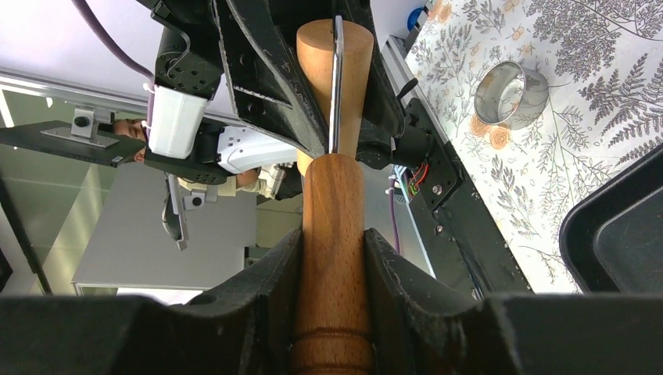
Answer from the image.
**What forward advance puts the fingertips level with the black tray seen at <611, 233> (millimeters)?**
69 mm.

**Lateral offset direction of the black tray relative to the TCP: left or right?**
Right.

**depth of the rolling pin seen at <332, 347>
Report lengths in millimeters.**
99 mm.

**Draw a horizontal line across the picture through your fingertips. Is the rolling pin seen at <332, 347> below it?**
Yes.

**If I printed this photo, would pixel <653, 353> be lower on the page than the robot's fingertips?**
Yes.

